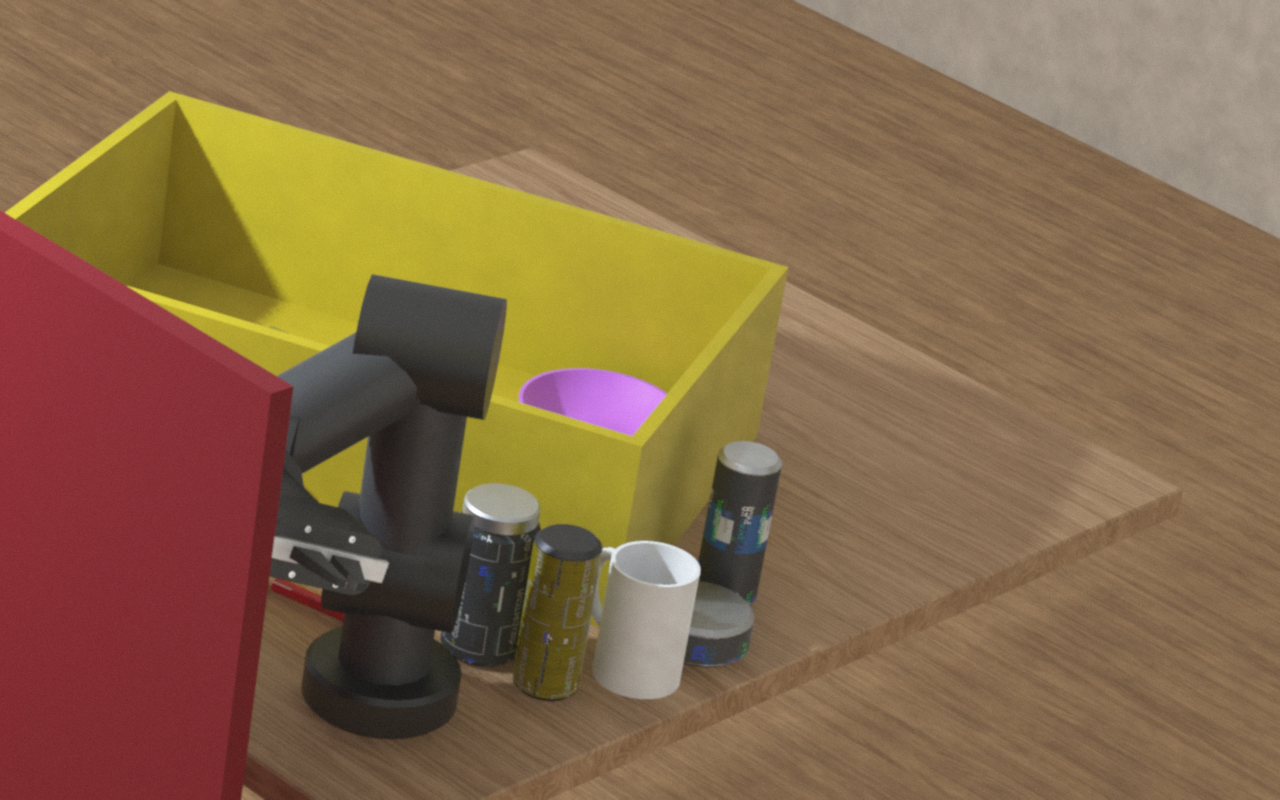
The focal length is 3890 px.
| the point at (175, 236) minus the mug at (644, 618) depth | 0.57 meters. |
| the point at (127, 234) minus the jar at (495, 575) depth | 0.50 meters. |
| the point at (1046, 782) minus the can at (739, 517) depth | 1.53 meters. |
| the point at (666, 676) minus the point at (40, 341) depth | 0.40 meters. |
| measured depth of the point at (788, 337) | 3.69 meters. |
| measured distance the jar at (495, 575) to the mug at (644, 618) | 0.12 meters. |
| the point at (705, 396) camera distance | 3.24 meters. |
